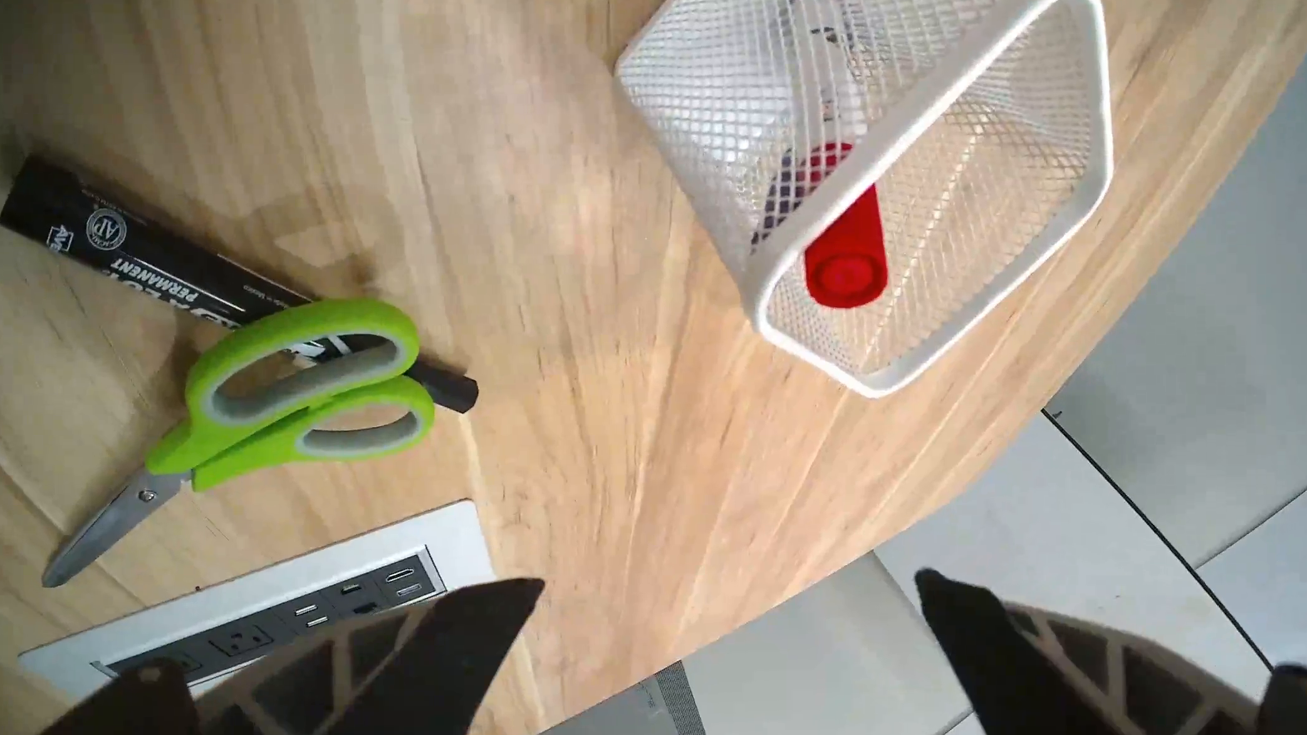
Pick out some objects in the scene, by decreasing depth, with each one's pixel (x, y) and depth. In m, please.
power outlet strip: [215, 631]; 0.273 m
green scissors: [223, 437]; 0.173 m

